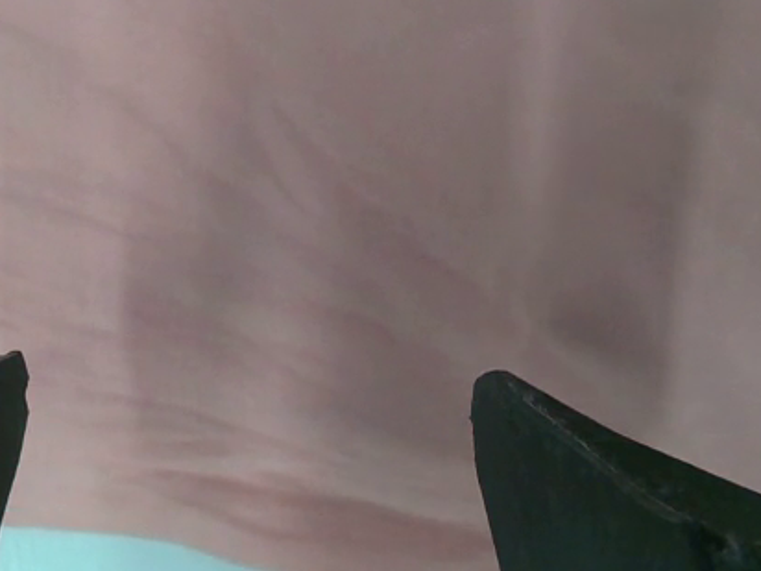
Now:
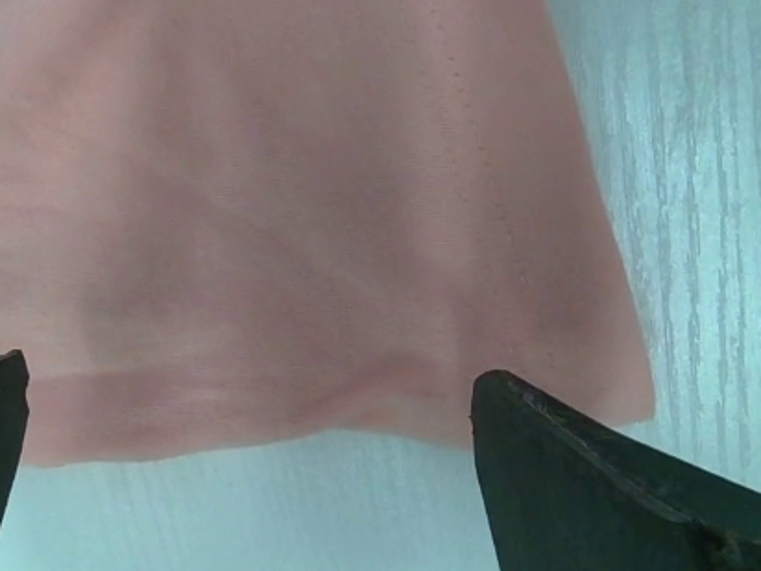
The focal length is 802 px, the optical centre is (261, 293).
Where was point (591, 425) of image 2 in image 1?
on the gripper
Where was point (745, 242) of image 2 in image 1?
out of view
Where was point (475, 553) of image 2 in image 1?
out of view
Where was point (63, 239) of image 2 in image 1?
[309, 276]
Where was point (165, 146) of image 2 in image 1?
[452, 208]
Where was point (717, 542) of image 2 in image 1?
on the gripper
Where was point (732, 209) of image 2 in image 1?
out of view
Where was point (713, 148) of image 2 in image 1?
out of view
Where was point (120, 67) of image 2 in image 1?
[424, 114]
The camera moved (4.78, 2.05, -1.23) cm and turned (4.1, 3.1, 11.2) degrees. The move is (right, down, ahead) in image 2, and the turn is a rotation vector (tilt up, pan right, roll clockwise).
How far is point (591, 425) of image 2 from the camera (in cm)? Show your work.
In image 1: it moves with the camera, so can't triangulate
Estimated depth ≈ 11.2 cm
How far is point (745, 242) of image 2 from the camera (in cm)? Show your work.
In image 1: out of view, so can't triangulate
Estimated depth ≈ 15.1 cm
